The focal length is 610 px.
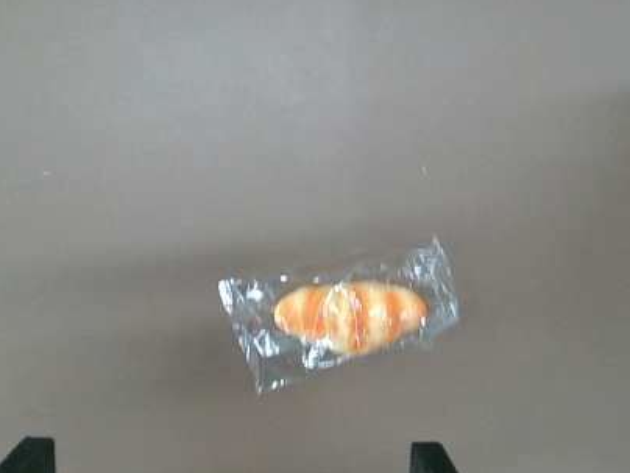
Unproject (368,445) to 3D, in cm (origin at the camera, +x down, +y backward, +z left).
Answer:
(19.7, -57.8, -5.0)

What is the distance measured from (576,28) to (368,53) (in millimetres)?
187

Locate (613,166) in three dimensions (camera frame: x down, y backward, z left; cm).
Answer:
(-6.5, -57.2, -27.3)

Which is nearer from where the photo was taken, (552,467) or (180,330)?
(180,330)

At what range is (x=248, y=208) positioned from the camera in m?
0.545

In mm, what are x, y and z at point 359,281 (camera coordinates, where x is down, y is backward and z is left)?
(41, -557, -40)

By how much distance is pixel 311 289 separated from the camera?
1.807 feet

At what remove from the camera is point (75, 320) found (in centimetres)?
54.1

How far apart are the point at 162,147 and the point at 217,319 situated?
6.44 inches

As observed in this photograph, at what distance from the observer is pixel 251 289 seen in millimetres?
552

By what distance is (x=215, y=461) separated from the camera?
1.857ft

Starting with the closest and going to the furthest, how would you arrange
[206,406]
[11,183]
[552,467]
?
[11,183], [206,406], [552,467]

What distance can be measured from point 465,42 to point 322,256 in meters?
0.230

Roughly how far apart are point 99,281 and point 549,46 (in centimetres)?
45.8

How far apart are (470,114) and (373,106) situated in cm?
8.8

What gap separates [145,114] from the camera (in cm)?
52.5

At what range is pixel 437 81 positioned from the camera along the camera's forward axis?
0.547m

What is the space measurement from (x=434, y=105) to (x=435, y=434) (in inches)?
12.07

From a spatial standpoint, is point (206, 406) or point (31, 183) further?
point (206, 406)

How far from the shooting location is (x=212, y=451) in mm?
565

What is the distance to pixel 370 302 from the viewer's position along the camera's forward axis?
546mm

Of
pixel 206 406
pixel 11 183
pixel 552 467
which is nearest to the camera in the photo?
pixel 11 183
